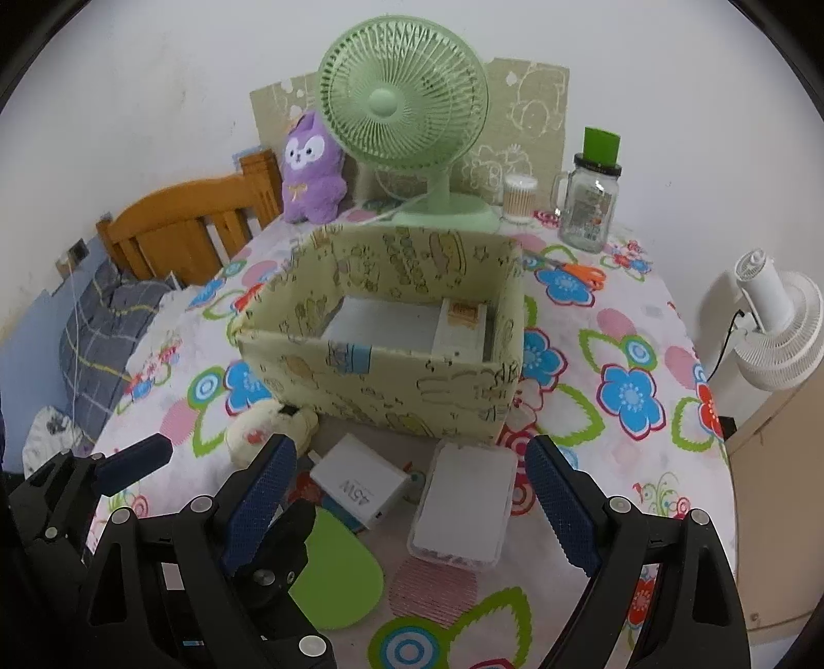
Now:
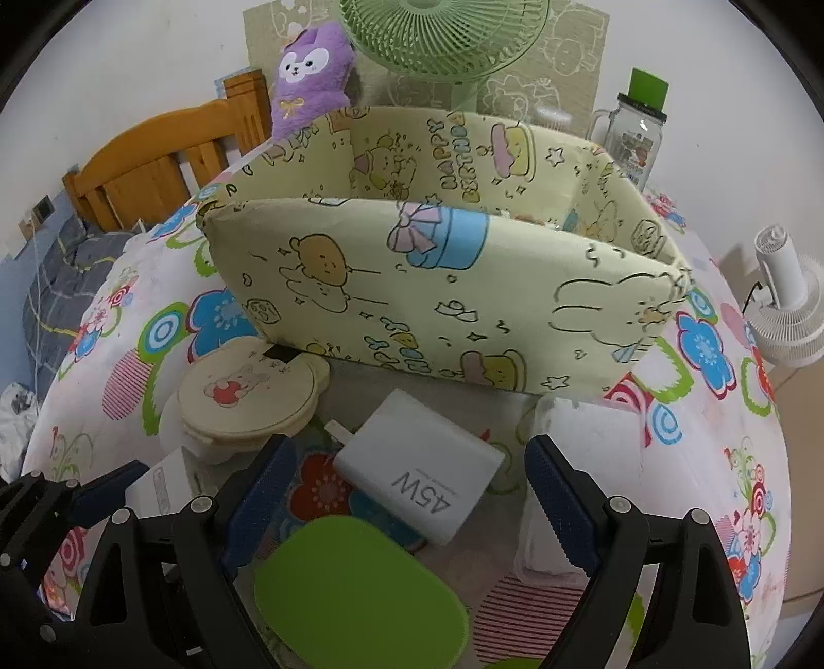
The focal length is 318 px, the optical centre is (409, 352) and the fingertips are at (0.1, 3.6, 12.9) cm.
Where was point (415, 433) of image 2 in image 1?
[355, 459]
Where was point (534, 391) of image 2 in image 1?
[439, 437]
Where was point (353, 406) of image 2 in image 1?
[329, 443]
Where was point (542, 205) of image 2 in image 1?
[475, 291]
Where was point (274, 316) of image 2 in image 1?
[281, 388]
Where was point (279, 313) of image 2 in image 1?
[283, 387]
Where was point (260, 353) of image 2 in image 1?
[275, 410]
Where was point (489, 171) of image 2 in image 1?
[431, 269]
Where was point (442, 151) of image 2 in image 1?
[396, 258]
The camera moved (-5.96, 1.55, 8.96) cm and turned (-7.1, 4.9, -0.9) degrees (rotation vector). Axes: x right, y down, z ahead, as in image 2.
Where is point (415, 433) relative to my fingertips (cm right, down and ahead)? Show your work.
Same point in image 1: (355, 459)
Lens distortion: small
Without the rotation = (355, 459) rotated by (7.1, -4.9, 0.9) degrees = (327, 417)
Parallax in x = 327 - 415 = -88 px
Pixels from centre = 327 - 409 = -82 px
Depth = (focal length × move right - pixels from centre × move ahead) / parallax = (318 × (-5.96) - (-82) × 8.96) / (-88) = (-1895.28 - (-734.72)) / (-88) = -1160.56 / (-88) = 13.2 cm
Right of the camera = (x - centre x) × depth / focal length = (415 - 409) × 13.2 / 318 = 0.2 cm
Down from the camera = (y - centre y) × depth / focal length = (433 - 352) × 13.2 / 318 = 3.4 cm
Offset = (right, down, depth) - fingertips = (0.2, 3.4, 13.2) - (0.1, 3.6, 12.9) = (0.1, -0.2, 0.3) cm
Would closing now pinch that exact spot? yes
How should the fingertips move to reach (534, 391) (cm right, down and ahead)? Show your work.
Same point in image 1: (439, 437)
Lens distortion: small
Without the rotation = (439, 437) rotated by (7.1, -4.9, 0.9) degrees = (410, 396)
Parallax in x = 410 - 534 = -124 px
Pixels from centre = 410 - 409 = 1 px
Depth = (focal length × move right - pixels from centre × move ahead) / parallax = (318 × (-5.96) - 1 × 8.96) / (-124) = (-1895.28 - 8.96) / (-124) = -1904.24 / (-124) = 15.4 cm
Right of the camera ≈ 6.4 cm
Down from the camera ≈ 2.0 cm
Offset = (right, down, depth) - fingertips = (6.4, 2.0, 15.4) - (0.1, 3.6, 12.9) = (6.3, -1.6, 2.5) cm
Would closing now pinch that exact spot? no
